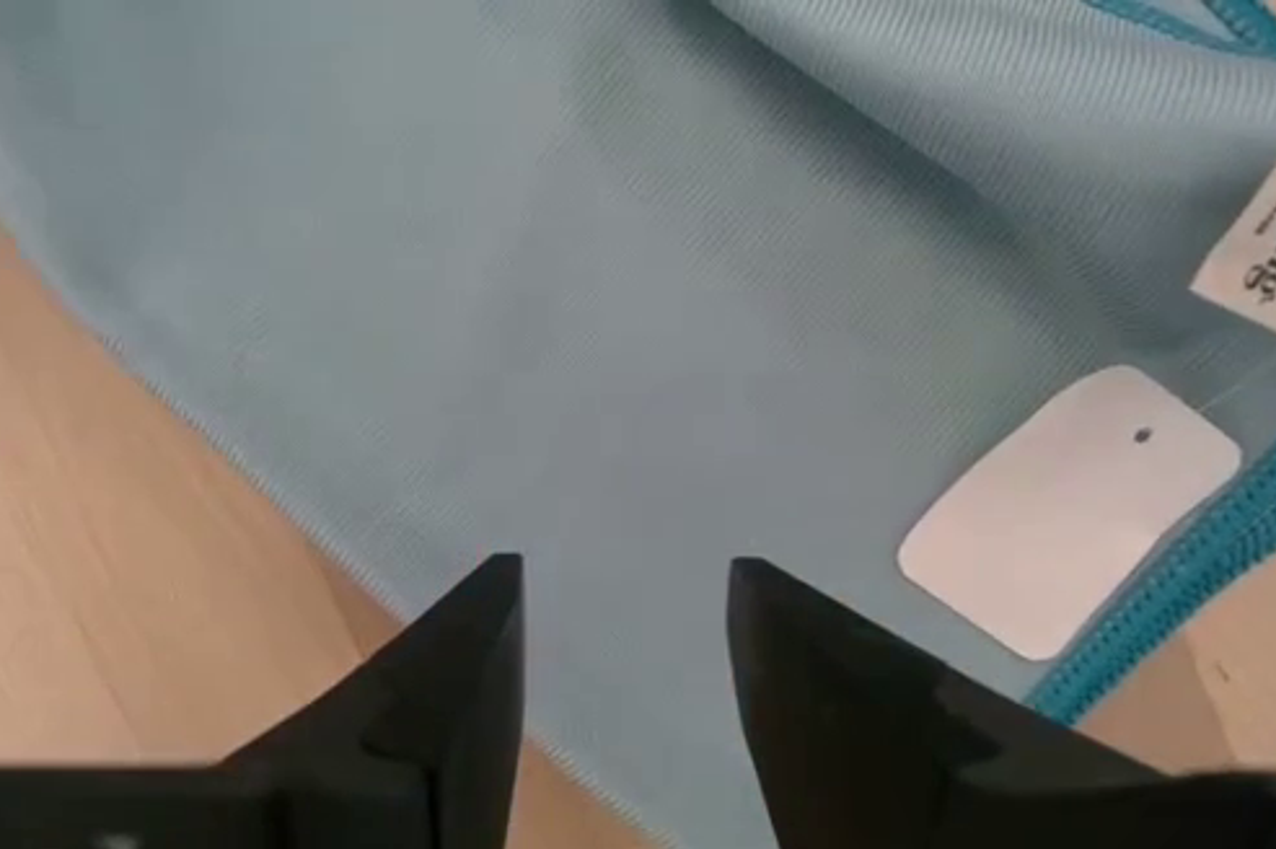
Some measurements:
1. Please say whether the white tag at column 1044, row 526 is narrow enough for gripper fingers that open to 0.5 inches.
a) Yes b) No
b
2. Imagine someone sliding the white tag over to the blue towel at column 601, row 283. Right or left, in the image?
a) right b) left
b
3. To place the white tag at the blue towel at column 601, row 283, would a person move it down or up in the picture?
a) down b) up
b
